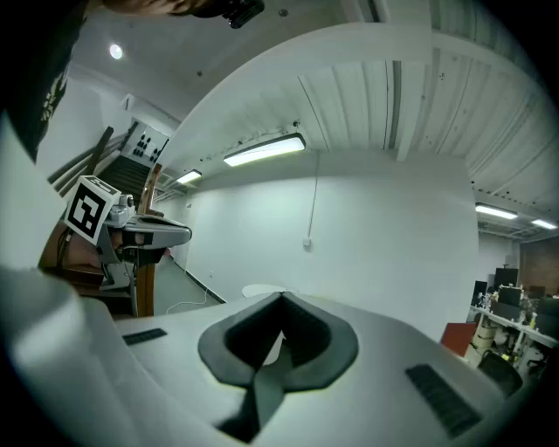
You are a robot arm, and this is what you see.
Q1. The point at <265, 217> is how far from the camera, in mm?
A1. I'd say 1947 mm.

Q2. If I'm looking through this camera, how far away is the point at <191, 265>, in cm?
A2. Maybe 279.7 cm.

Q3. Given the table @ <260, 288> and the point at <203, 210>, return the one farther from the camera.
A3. The farther one is the point at <203, 210>.

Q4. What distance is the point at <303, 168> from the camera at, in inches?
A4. Maybe 71.1 in.

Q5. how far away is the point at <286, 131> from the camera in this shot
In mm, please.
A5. Estimated at 1483 mm.

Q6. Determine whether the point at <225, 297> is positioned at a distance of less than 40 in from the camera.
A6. no

